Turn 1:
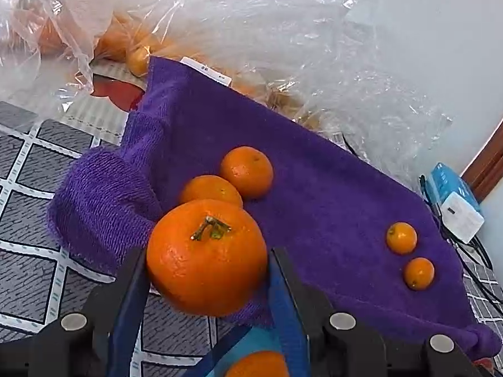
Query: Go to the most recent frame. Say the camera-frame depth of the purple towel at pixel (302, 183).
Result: 32 centimeters
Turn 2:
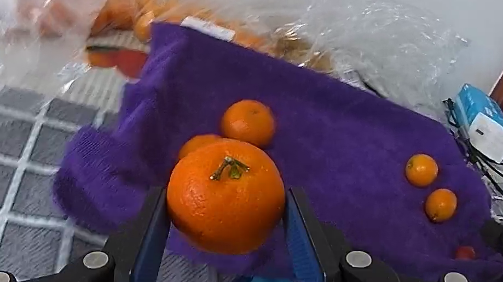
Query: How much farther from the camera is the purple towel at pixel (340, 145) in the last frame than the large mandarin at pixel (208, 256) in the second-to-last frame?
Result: 21 centimeters
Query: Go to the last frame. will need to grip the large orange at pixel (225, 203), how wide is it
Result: 4 centimeters
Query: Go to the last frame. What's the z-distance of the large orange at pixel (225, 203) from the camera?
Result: 10 centimeters
